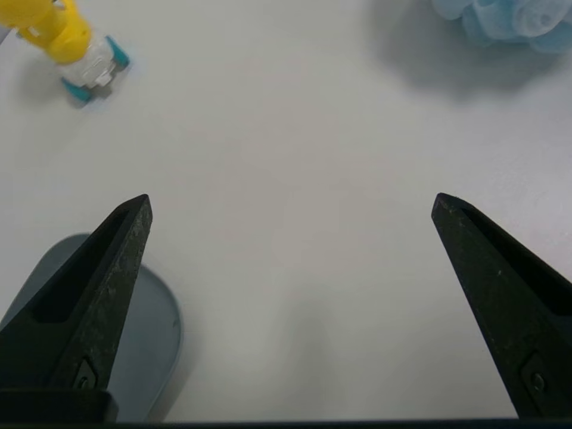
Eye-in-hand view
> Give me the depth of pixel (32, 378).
~6.0 cm.
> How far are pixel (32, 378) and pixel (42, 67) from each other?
~39.8 cm.
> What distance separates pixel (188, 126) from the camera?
~30.4 cm.
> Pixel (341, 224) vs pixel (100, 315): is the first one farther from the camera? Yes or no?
Yes.
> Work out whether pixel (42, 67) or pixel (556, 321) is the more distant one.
Pixel (42, 67).
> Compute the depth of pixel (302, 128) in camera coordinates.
~28.2 cm.
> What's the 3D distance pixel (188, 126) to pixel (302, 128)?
~9.3 cm.
